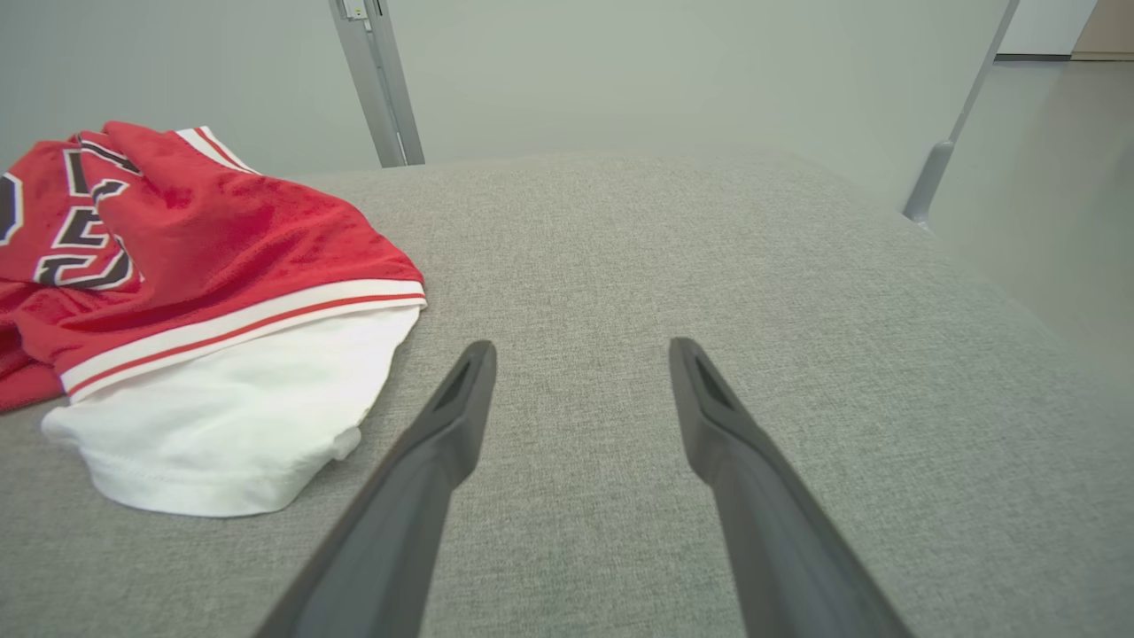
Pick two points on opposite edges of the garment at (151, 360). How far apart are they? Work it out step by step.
Actual span ~ 15.2 cm
Edge pixels: (92, 472), (253, 170)
Span in pixels = sqrt((253 - 92)**2 + (472 - 170)**2) = 342 px
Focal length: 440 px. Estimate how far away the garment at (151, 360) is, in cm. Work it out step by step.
Depth = focal length * actual span / span in pixels = 440 * 15.2 / 342 = 19.6 cm
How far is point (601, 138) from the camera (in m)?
0.706
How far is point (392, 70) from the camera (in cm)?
61.2
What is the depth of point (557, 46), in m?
0.615
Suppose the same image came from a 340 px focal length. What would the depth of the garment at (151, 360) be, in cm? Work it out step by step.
Depth = focal length * actual span / span in pixels = 340 * 15.2 / 342 = 15.1 cm
